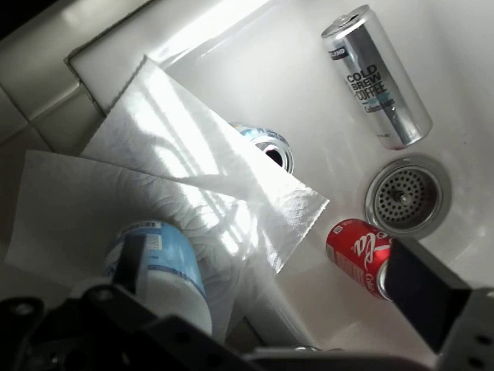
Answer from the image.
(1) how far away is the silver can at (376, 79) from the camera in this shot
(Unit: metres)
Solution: 0.475
